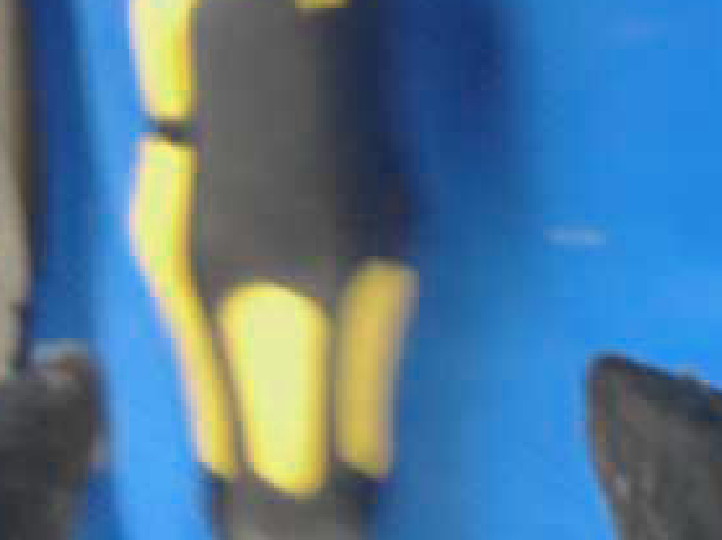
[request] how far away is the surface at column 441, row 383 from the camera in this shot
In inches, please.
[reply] About 7.8 in
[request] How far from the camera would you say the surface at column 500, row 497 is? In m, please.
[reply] About 0.201 m
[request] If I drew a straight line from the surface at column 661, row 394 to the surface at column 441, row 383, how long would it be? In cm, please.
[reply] About 6.5 cm
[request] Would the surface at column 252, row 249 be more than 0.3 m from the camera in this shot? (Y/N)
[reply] N
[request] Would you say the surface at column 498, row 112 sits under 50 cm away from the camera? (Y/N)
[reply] Y
